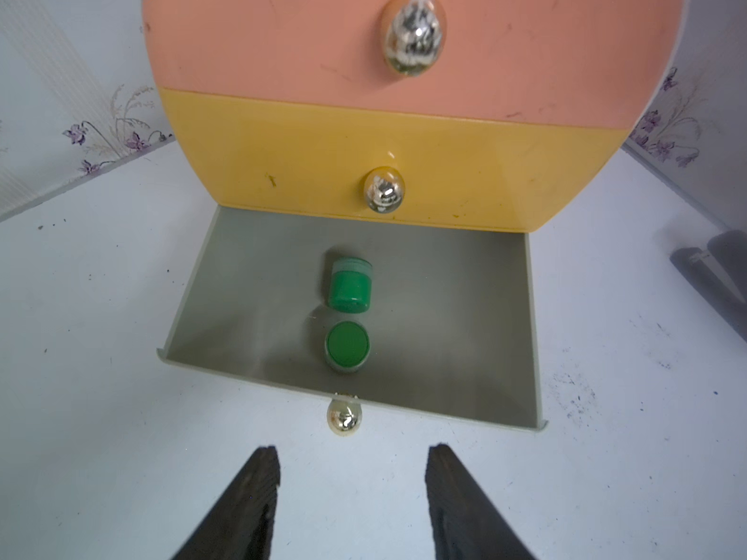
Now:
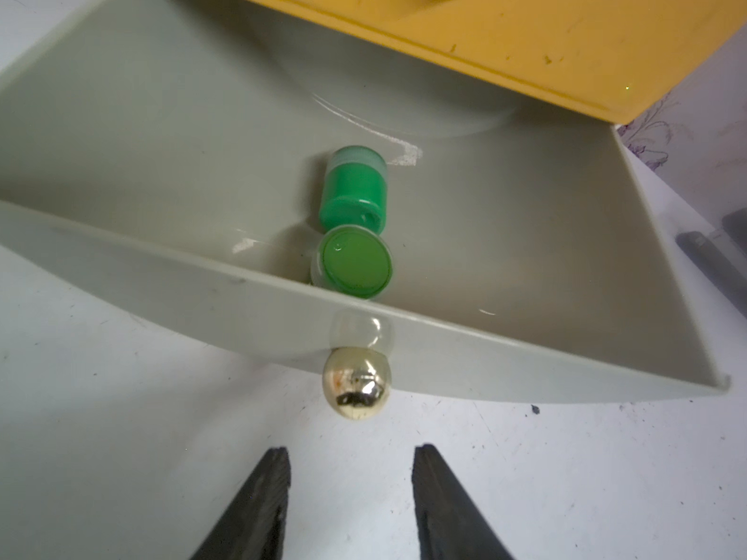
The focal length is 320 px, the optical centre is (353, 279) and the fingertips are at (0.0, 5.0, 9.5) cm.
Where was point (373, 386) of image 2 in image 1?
[351, 419]
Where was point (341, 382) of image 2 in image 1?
[334, 417]
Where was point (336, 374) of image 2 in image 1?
[332, 413]
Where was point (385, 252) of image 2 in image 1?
[365, 335]
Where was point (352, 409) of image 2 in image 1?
[341, 430]
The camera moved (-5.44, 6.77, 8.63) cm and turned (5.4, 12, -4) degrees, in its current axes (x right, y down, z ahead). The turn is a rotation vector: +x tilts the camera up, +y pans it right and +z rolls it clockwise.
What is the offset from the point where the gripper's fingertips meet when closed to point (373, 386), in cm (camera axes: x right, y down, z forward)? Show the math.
Match in image 1: (351, 419)
Lens distortion: small
Corrected for the turn = (351, 419) rotated by (-5.4, -12, 4) degrees = (269, 458)
Disparity in x = 269 − 373 = -104 px
Pixels from centre = 269 − 353 = -84 px
Depth = (focal length × move right − pixels from centre × move ahead) / disparity = (320 × (-5.44) − (-84) × 8.63) / (-104) = (-1740.8 − (-724.92)) / (-104) = -1015.88 / (-104) = 9.8 cm
Right of the camera ≈ 0.6 cm
Down from the camera ≈ 3.1 cm
Offset = (right, down, depth) − fingertips = (0.6, 3.1, 9.8) − (0.0, 5.0, 9.5) = (0.6, -1.9, 0.3) cm
Is that point where the fingertips would close? maybe
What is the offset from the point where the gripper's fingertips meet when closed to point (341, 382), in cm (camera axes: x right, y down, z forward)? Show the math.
Match in image 1: (334, 417)
Lens distortion: small
Corrected for the turn = (334, 417) rotated by (-5.4, -12, 4) degrees = (250, 457)
Disparity in x = 250 − 341 = -91 px
Pixels from centre = 250 − 353 = -103 px
Depth = (focal length × move right − pixels from centre × move ahead) / disparity = (320 × (-5.44) − (-103) × 8.63) / (-91) = (-1740.8 − (-888.89)) / (-91) = -851.91 / (-91) = 9.4 cm
Right of the camera ≈ -0.4 cm
Down from the camera ≈ 2.8 cm
Offset = (right, down, depth) − fingertips = (-0.4, 2.8, 9.4) − (0.0, 5.0, 9.5) = (-0.4, -2.2, -0.1) cm
Is that point where the fingertips would close? no
